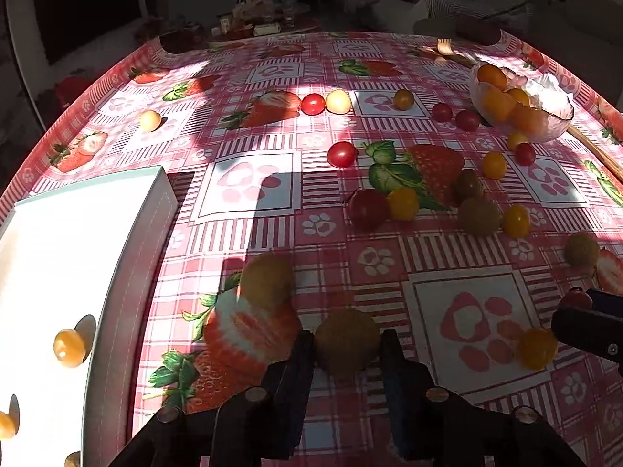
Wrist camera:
A tight bounding box around the red tomato located at 313,103 must grow to also include the yellow tomato located at 536,346. Which side edge has to be pushed outward, the right or left one?
=> right
Which would be the incorrect pick if the instruction was 'take the one on the left in this view', the yellow tomato located at 536,346 or the red tomato located at 313,103?
=> the yellow tomato
